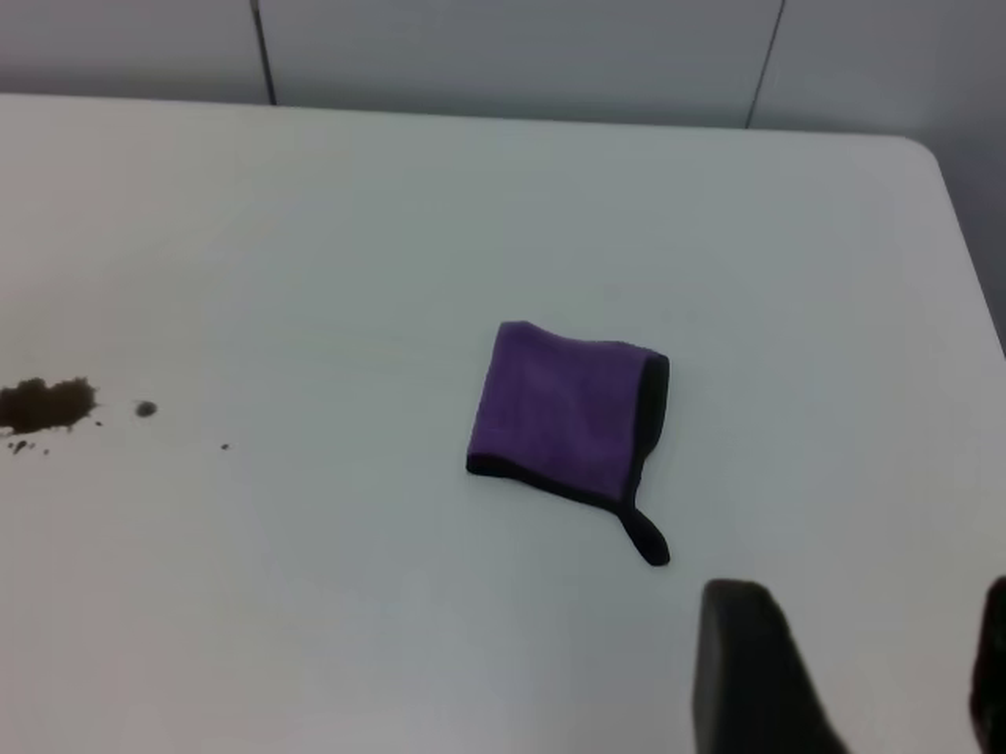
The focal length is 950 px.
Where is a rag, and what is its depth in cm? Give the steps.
Pixel: (568, 410)
Endpoints: (476, 413), (649, 456)
Apparent size = √((649 - 476)² + (456 - 413)²) = 178 px
Real size ≈ 11.0 cm
Depth = focal length · real size / apparent size = 950 · 11.0 / 178 = 58.7 cm
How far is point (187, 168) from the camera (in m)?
0.749
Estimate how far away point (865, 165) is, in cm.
77.3
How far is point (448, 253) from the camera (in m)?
0.704
